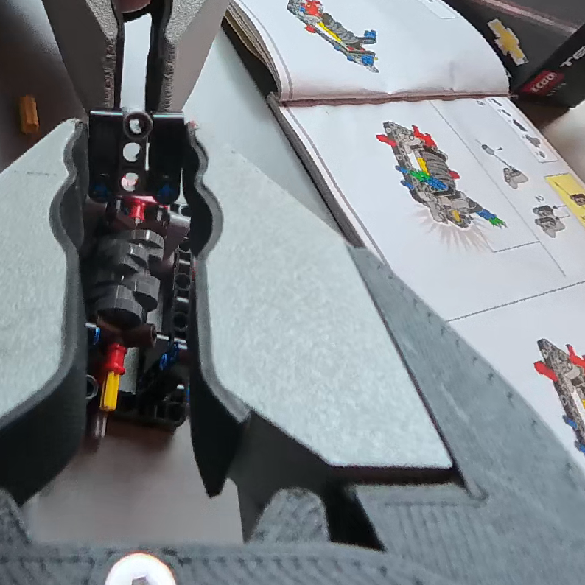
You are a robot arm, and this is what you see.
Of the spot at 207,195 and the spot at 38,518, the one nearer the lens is the spot at 207,195.
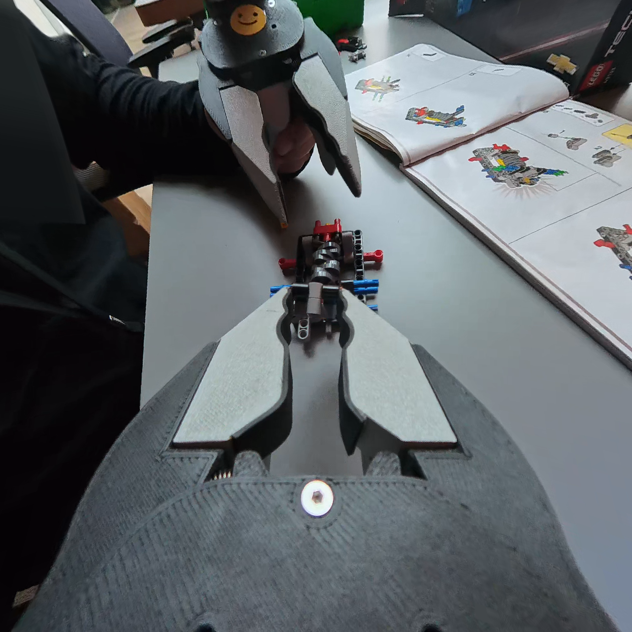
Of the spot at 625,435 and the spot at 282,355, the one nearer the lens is the spot at 282,355.
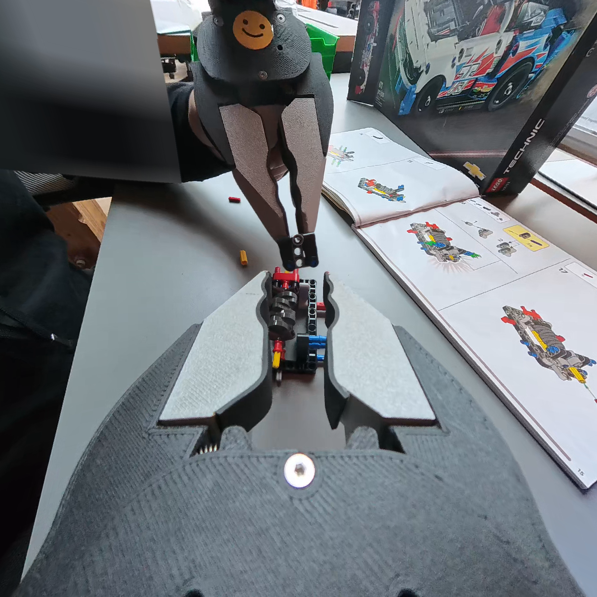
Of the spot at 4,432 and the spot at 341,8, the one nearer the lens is the spot at 4,432.
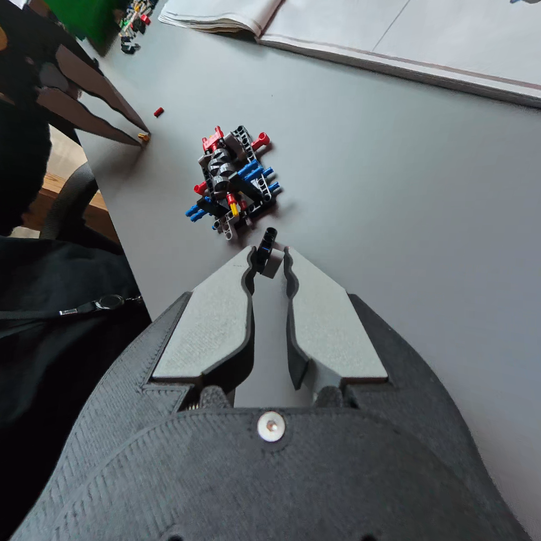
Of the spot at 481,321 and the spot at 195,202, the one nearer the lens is the spot at 481,321.
